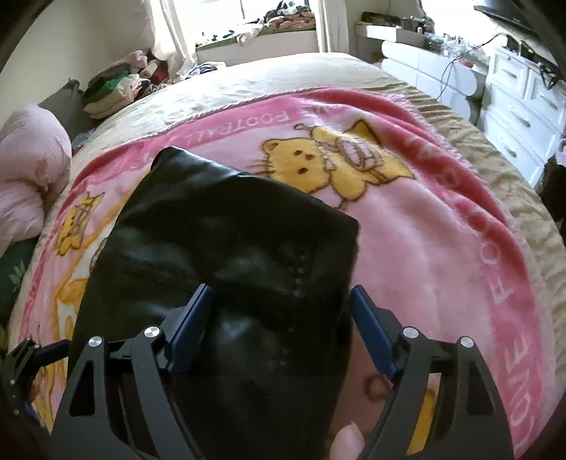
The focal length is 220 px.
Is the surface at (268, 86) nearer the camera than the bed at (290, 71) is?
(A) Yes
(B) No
(A)
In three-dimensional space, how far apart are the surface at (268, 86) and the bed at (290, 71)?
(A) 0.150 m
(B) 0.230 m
(B)
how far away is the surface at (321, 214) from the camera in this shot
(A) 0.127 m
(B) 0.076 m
(A)
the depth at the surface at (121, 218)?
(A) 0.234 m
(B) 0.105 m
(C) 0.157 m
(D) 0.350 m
(C)
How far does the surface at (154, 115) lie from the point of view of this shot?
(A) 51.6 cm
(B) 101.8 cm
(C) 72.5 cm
(C)
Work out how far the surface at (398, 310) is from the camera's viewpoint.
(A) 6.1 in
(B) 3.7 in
(A)
